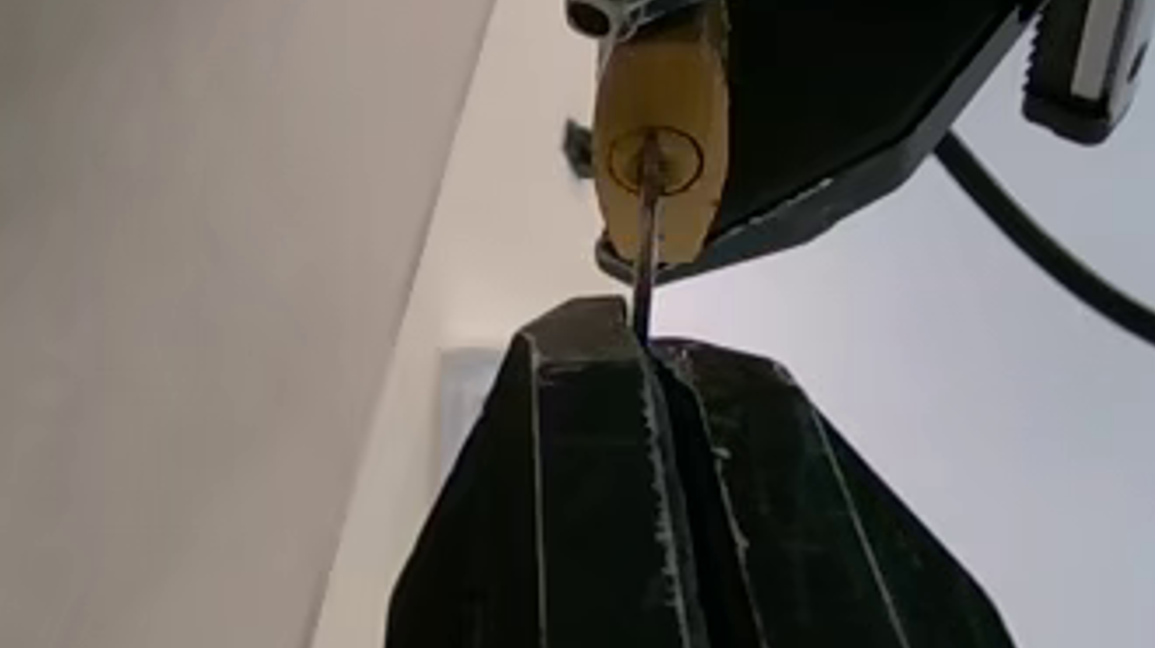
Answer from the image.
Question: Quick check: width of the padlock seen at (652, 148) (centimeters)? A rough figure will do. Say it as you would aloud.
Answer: One centimetre.

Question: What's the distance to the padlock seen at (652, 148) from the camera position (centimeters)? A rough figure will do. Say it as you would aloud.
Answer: Ten centimetres.

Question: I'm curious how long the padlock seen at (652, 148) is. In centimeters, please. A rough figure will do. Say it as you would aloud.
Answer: Two centimetres.

